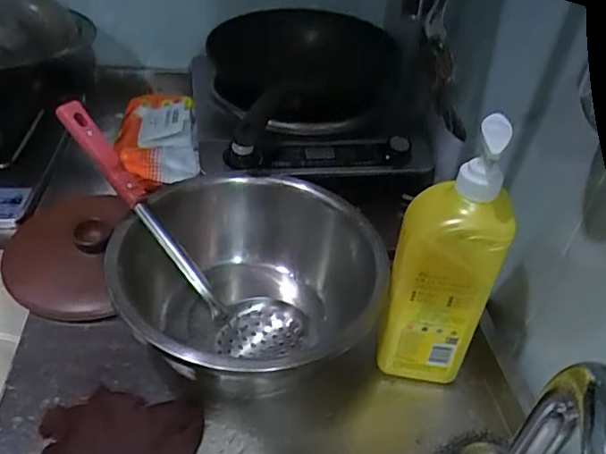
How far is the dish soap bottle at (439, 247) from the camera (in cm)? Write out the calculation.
Edge pixels: (504, 115), (396, 377)
Real size ≈ 26.0 cm
Size in the image = √((504 − 396)² + (377 − 115)²) = 283 px
Focal length ≈ 530 px
Distance = focal length × real size / size in the image = 530 × 26.0 / 283 = 48.7 cm
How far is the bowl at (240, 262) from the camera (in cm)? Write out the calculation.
Edge pixels: (105, 274), (388, 274)
Real size ≈ 29.8 cm
Size in the image = 388 − 105 = 283 px
Distance = focal length × real size / size in the image = 530 × 29.8 / 283 = 55.8 cm
